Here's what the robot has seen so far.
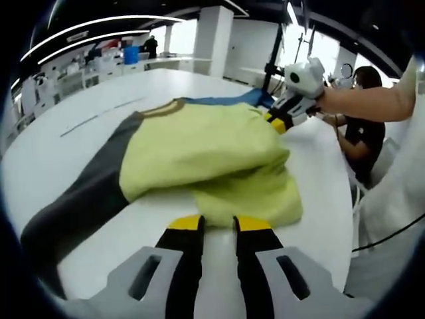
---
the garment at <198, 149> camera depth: 6 inches
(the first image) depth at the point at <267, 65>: 25 inches
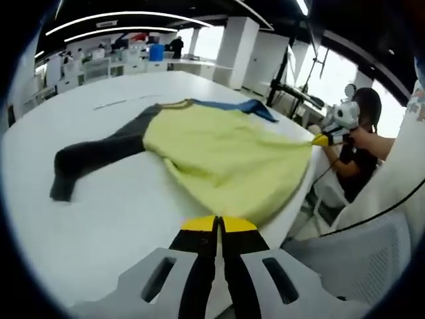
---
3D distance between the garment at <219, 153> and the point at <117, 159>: 7 inches
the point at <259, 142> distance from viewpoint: 13 inches
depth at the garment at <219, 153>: 11 inches
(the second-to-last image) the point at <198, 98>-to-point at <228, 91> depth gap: 5 inches
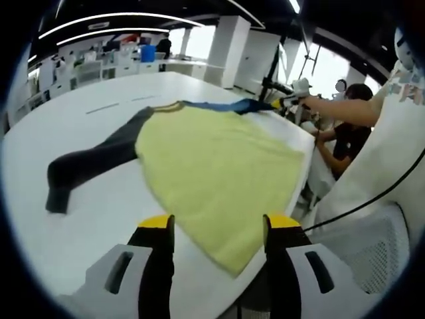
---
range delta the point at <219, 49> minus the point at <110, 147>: 118 inches
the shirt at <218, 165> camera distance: 10 inches
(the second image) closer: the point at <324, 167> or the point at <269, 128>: the point at <269, 128>
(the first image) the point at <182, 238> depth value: 3 inches
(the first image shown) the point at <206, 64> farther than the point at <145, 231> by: 126 inches
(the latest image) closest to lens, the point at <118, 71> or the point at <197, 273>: the point at <197, 273>
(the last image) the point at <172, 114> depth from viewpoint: 14 inches
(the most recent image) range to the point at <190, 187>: 8 inches
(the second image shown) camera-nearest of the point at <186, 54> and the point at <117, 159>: the point at <117, 159>
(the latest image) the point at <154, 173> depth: 8 inches
